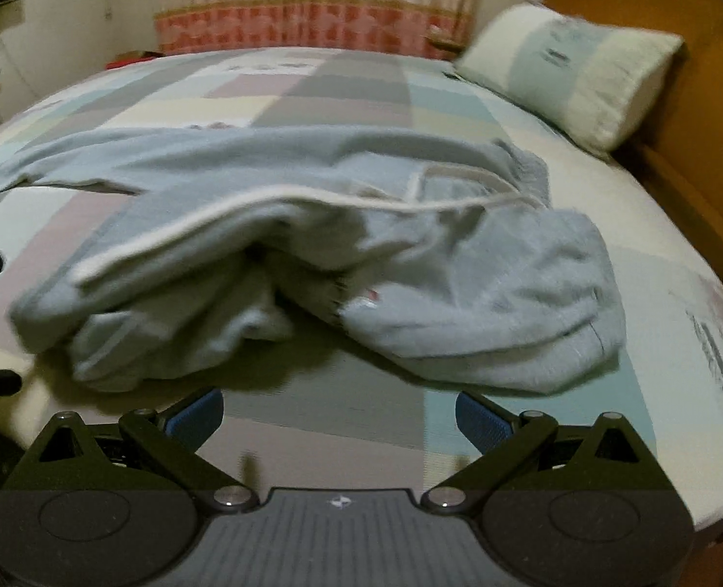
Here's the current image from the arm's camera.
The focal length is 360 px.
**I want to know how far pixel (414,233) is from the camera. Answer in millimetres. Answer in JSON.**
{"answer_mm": 235}

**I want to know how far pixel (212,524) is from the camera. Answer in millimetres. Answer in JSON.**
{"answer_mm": 46}

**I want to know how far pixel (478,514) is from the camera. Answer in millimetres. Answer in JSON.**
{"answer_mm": 51}

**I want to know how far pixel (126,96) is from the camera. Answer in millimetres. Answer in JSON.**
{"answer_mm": 674}

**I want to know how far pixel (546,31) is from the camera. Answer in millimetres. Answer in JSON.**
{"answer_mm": 634}

